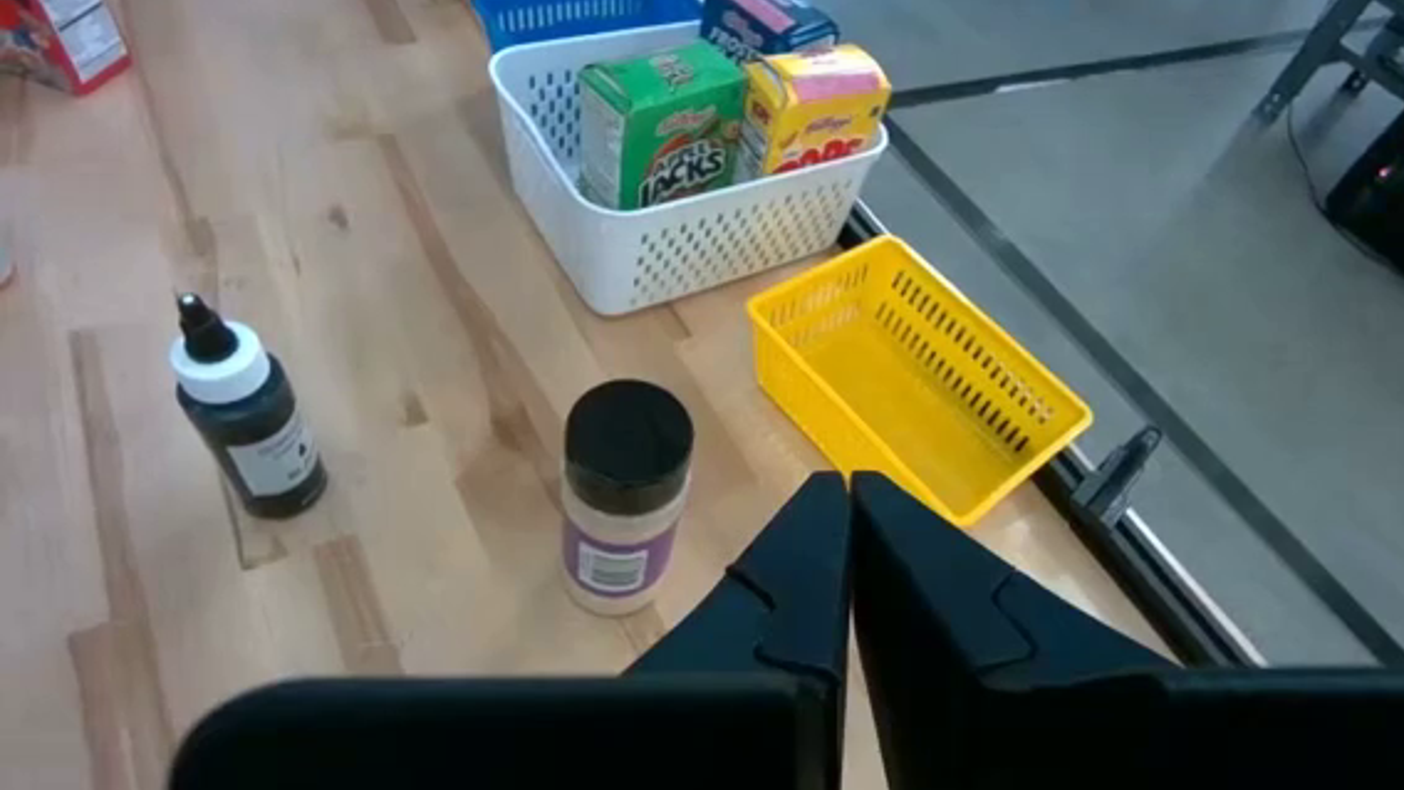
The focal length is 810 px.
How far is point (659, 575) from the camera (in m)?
0.340
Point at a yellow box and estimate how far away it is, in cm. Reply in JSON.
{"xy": [818, 105], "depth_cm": 41.6}
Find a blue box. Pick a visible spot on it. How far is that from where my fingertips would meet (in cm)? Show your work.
Where the fingertips would meet: at (863, 520), depth ≈ 10.9 cm
Blue box: at (761, 8), depth ≈ 44.0 cm
Forward = object depth − fingertip depth = 44.0 − 10.9 = 33.1 cm
Right of the fingertips ≈ -2.3 cm
Down from the fingertips ≈ -22.4 cm
Distance = √(forward² + right² + down²) = √(33.1² + (-2.3)² + (-22.4)²) = 40.0 cm
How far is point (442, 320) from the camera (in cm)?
42.5
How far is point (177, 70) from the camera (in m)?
0.500
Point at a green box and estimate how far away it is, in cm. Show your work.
Location: (659, 132)
Edge pixels: (580, 145), (743, 105)
Apparent span = √((743 − 580)² + (145 − 105)²) = 168 px
Actual span ≈ 8.5 cm
Distance = focal length × actual span ÷ apparent span = 810 × 8.5 ÷ 168 = 41.0 cm
